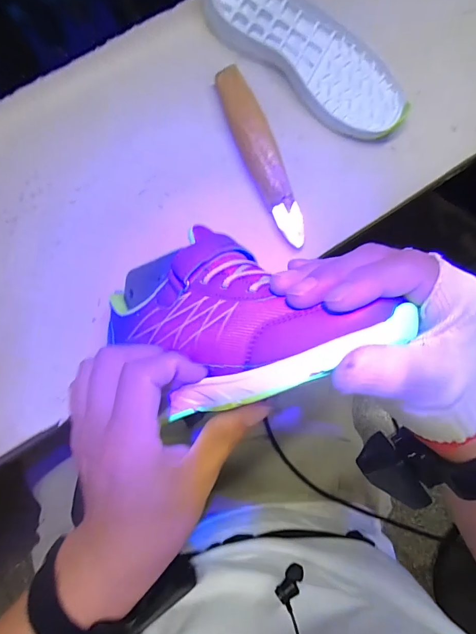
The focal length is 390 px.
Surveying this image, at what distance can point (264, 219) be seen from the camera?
0.368 meters

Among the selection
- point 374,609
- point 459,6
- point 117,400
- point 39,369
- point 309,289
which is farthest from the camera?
point 459,6

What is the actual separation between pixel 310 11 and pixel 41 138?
0.888 feet

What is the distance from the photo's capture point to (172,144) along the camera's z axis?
1.227 ft

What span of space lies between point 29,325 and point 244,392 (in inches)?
9.11

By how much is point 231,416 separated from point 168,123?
282 mm

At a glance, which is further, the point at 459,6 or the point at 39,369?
the point at 459,6

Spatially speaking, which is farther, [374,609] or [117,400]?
[374,609]

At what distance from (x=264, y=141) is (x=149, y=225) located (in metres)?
0.127

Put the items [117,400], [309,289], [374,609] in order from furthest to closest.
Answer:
1. [374,609]
2. [117,400]
3. [309,289]

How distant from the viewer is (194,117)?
0.375 meters

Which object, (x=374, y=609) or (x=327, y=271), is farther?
(x=374, y=609)

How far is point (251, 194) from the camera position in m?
0.369

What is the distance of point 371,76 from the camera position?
38.3cm

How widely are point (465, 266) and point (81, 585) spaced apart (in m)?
1.291

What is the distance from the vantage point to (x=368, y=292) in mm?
177

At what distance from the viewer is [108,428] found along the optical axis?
0.697ft

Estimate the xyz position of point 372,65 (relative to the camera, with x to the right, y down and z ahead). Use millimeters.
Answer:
(132, -241, 385)

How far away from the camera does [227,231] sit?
36.9cm

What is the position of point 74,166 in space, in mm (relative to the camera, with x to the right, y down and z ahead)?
(-140, -129, 361)

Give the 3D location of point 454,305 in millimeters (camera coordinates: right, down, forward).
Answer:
(109, -6, 188)

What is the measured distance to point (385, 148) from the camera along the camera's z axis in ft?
1.277

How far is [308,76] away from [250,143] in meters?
0.088
